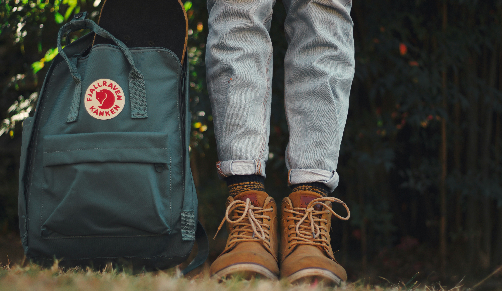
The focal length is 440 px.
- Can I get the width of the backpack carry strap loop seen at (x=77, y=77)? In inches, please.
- 6 inches
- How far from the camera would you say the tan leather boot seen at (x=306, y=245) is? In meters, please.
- 0.75 meters
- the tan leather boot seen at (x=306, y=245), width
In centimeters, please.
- 12 centimeters
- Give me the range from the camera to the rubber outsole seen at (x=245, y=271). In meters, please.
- 0.68 meters
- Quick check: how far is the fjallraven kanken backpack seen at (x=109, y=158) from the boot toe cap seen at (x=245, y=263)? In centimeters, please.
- 28 centimeters
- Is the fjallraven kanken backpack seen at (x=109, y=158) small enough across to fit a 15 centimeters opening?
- no
